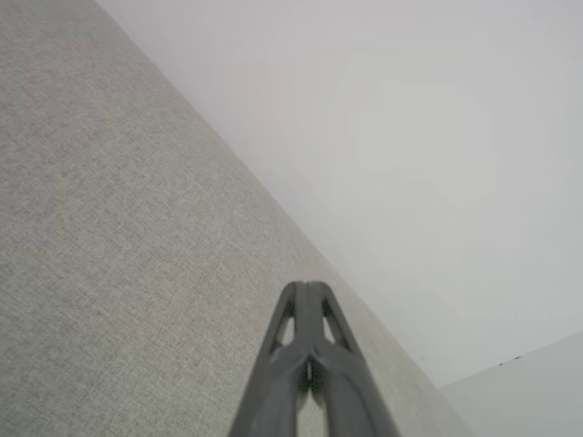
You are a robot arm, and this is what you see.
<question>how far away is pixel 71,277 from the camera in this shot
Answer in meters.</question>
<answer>0.198</answer>
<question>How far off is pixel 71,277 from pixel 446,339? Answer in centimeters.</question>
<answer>75.1</answer>
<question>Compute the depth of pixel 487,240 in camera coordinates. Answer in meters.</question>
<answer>0.652</answer>
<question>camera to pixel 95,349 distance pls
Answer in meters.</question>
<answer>0.187</answer>
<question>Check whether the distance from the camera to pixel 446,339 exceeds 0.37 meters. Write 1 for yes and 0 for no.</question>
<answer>1</answer>
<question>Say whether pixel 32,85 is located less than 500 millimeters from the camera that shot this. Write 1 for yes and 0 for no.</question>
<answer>1</answer>
